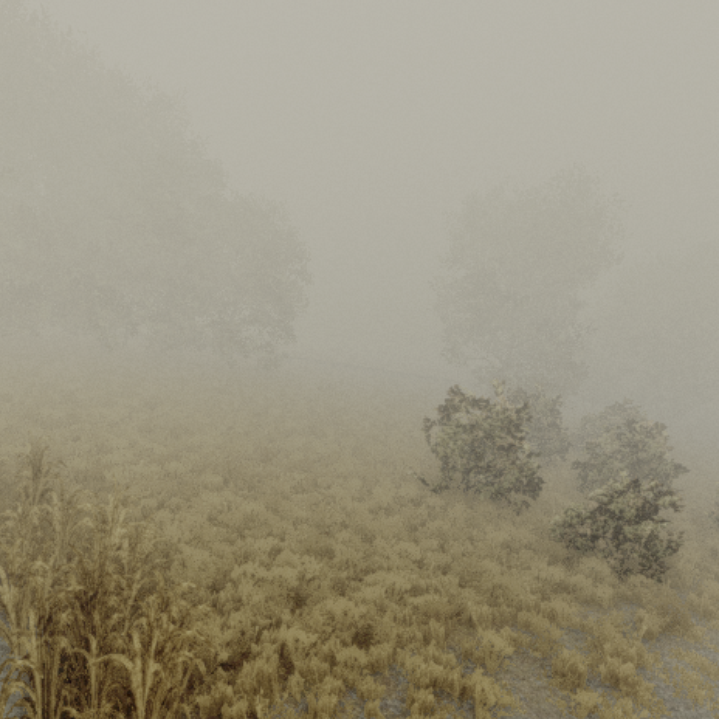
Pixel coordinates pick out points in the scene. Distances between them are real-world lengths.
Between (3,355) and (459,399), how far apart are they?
22549 mm

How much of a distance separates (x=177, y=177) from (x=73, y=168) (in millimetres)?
5836

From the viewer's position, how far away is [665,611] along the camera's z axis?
958cm

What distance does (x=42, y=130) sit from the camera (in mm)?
25725

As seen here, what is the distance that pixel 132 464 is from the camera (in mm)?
12793

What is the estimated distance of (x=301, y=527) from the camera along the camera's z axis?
10.7 m

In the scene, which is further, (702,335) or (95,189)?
(702,335)

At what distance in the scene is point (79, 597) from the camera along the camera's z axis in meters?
5.12

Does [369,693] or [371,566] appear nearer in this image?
[369,693]

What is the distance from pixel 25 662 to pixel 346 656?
393cm

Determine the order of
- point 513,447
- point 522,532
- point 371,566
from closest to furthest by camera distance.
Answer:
point 371,566 < point 522,532 < point 513,447

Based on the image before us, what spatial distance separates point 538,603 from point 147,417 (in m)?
14.2

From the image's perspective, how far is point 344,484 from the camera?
47.3 feet

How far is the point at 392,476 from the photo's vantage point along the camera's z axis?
54.2ft

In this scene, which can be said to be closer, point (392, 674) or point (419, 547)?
point (392, 674)

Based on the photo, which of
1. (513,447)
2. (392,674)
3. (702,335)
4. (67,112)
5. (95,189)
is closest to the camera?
(392,674)

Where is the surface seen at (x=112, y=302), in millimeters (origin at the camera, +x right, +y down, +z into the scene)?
(-13848, -3056, 27229)

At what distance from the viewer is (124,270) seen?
3218cm

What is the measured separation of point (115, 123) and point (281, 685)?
3060 cm

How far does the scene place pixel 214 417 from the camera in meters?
18.6

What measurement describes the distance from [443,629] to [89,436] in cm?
1133
